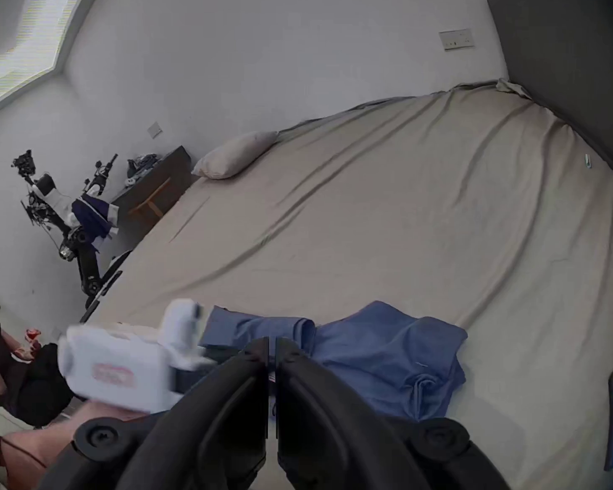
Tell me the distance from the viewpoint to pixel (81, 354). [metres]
0.118 m
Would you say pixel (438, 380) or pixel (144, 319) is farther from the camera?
pixel (144, 319)
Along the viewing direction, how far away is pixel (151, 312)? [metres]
0.578 m
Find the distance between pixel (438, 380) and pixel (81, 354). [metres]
0.347 m
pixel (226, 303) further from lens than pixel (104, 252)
no
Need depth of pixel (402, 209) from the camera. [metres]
0.495 m
